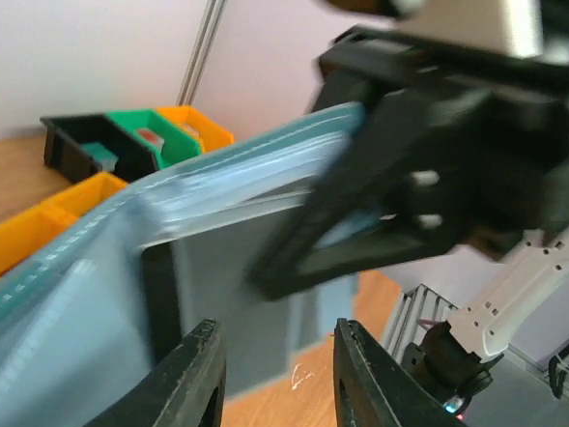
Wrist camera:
What depth would a depth sensor at the camera report for point column 201, row 146?
76 cm.

Point column 211, row 4 — depth?
83 cm.

Is point column 256, row 248 nearer the camera than point column 311, row 67, or is it the reverse?
Point column 256, row 248.

Compute the depth of point column 92, row 199 in camera coordinates.
54 cm.

